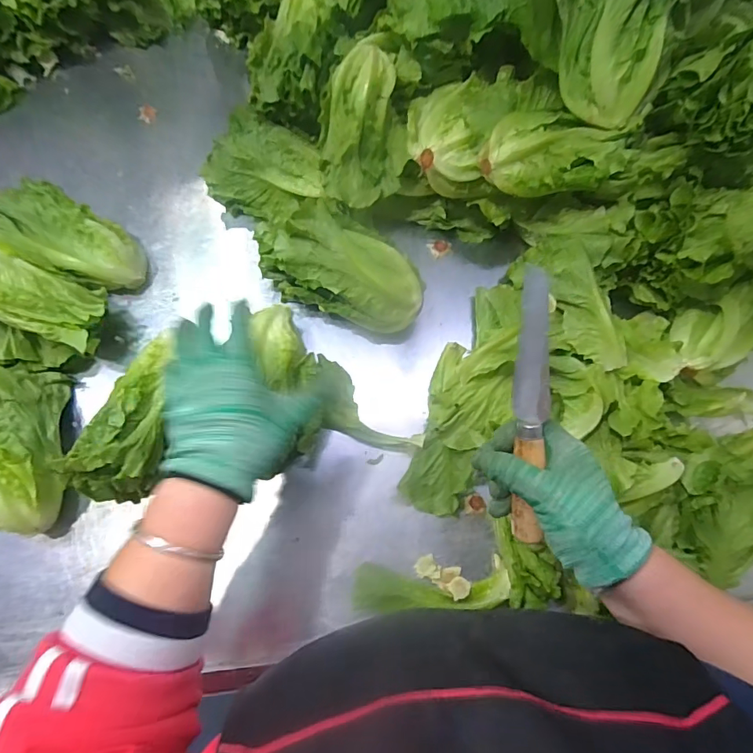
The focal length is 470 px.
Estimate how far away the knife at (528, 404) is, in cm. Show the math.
Edge pixels: (533, 265), (530, 543)
Physical span across the view ≈ 20.1 cm
Span in the image = √((533 − 530)² + (543 − 265)²) = 278 px
Depth = focal length × physical span / span in the image = 470 × 20.1 / 278 = 34.0 cm
